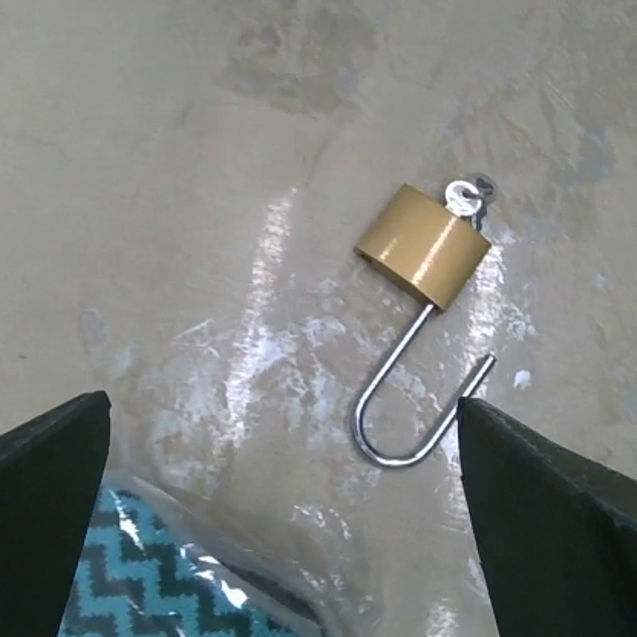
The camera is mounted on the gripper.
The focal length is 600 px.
right shift needed to reach the brass padlock located at (x=429, y=245)? Write 1 for yes and 0 for no.

1

how far in front of the tool tip is the brass padlock located at (x=429, y=245), along the approach
[centimeters] Reply in plain English.

Close to 14.6 cm.

